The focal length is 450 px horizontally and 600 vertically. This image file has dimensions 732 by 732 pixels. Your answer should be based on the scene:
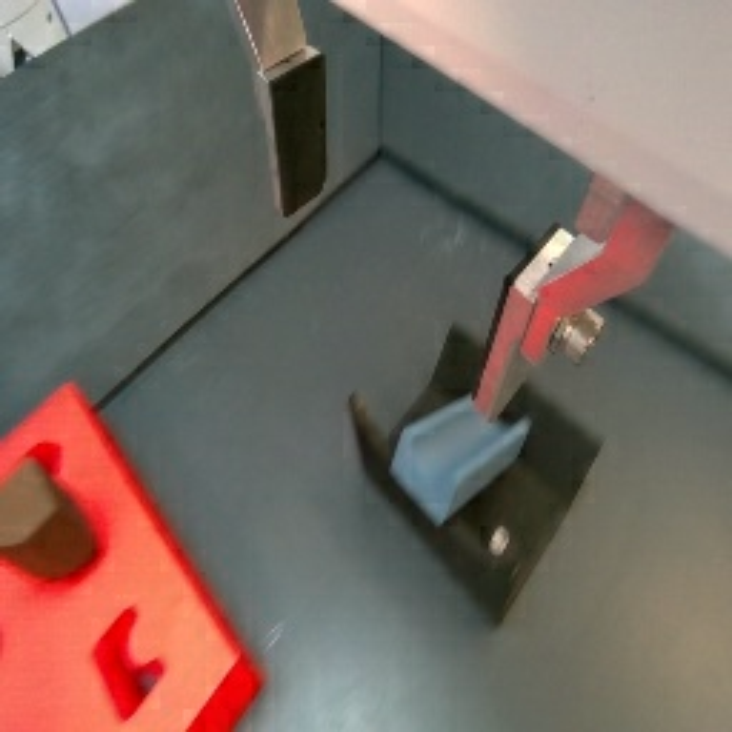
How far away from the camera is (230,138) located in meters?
0.438

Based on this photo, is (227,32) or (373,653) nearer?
(373,653)

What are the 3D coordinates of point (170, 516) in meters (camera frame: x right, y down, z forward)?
(-0.143, 0.084, 0.341)

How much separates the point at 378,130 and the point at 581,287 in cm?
45.5

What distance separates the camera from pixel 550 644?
0.872 feet

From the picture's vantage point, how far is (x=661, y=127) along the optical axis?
5.9 centimetres

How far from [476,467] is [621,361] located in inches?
7.01

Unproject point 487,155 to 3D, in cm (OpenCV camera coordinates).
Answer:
(12.5, -15.4, 43.0)

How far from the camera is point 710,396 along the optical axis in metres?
0.324

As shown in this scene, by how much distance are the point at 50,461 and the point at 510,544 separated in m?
0.337

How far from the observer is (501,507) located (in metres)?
0.301

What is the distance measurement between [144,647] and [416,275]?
306 millimetres

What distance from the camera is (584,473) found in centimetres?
28.7

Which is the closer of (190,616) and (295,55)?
(295,55)

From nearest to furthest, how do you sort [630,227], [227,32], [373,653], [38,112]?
[630,227] → [373,653] → [38,112] → [227,32]

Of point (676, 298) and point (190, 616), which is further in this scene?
point (676, 298)

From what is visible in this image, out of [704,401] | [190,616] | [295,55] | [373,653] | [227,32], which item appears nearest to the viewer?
[295,55]

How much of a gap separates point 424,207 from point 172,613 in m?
0.358

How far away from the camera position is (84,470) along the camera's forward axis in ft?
1.020

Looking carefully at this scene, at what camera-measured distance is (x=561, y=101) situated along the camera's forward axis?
6.6 centimetres

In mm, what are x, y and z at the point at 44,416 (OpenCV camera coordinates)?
(-239, 27, 339)

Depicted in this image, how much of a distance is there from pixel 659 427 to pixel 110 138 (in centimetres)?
48.1

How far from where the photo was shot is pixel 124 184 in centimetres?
40.1
